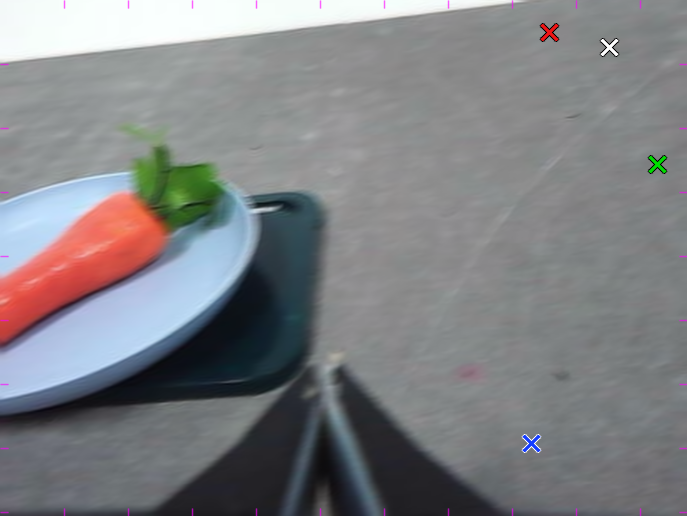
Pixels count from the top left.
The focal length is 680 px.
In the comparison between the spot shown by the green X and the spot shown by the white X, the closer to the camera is the spot shown by the green X.
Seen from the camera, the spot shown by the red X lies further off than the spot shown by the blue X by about 35.9 centimeters.
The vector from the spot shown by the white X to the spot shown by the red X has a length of 6.5 centimeters.
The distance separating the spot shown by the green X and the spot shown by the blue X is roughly 22.4 centimeters.
